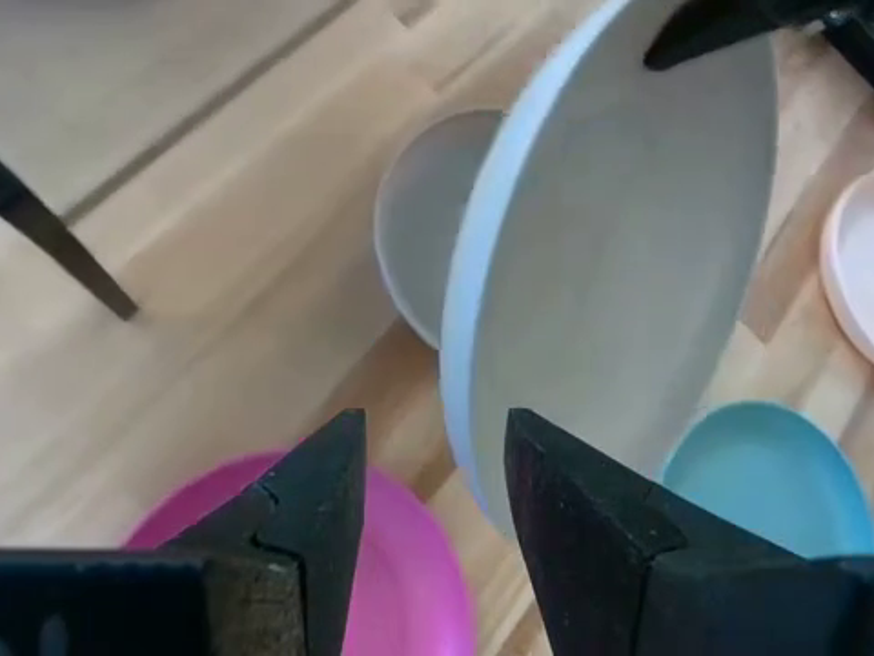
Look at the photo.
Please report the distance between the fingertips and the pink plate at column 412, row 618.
I'd put it at 259 millimetres.
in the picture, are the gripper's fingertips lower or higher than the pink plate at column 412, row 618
In the picture, the gripper's fingertips appear higher than the pink plate at column 412, row 618.
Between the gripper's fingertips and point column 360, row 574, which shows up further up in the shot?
In the shot, the gripper's fingertips appear further up.
